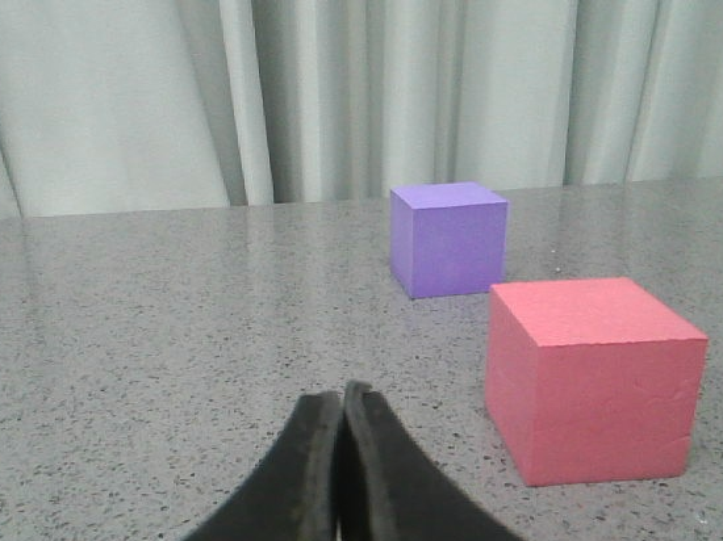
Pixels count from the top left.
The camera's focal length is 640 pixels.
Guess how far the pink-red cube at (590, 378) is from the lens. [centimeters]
Around 22.6 centimetres
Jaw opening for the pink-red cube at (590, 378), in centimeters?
Around 8.5 centimetres
